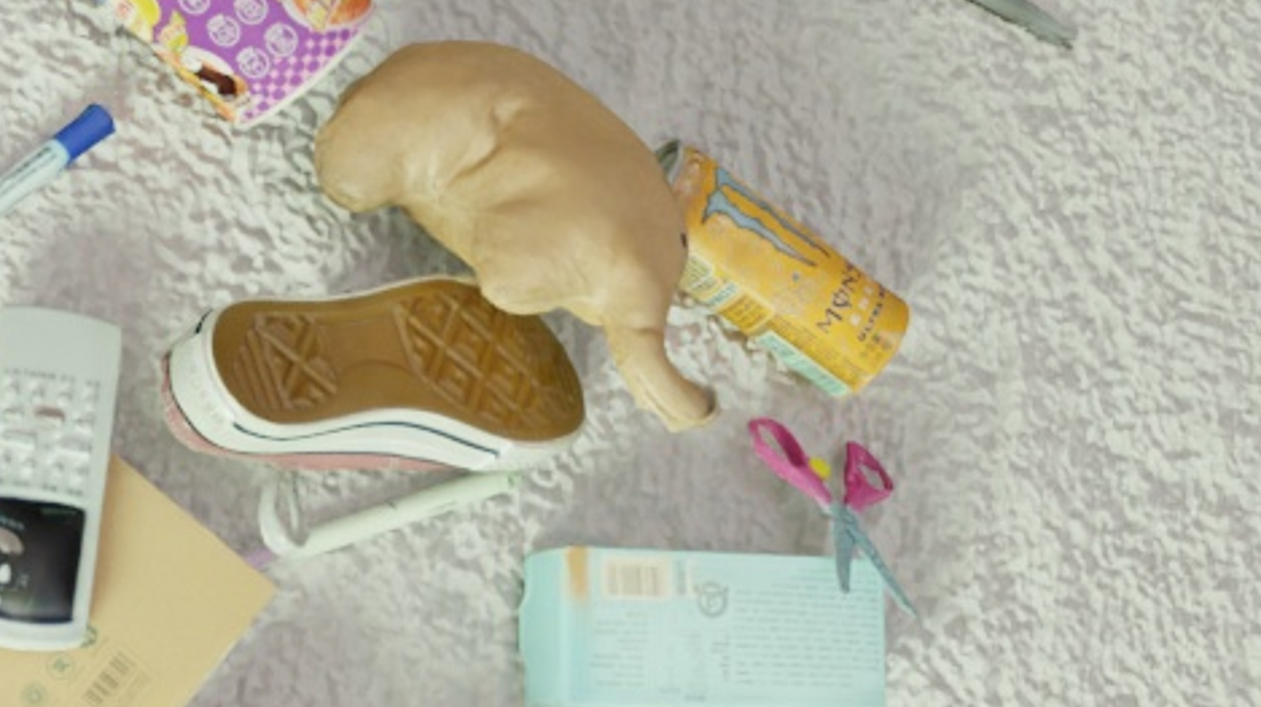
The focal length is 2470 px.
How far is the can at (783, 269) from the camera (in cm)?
119.3
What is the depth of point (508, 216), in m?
1.065
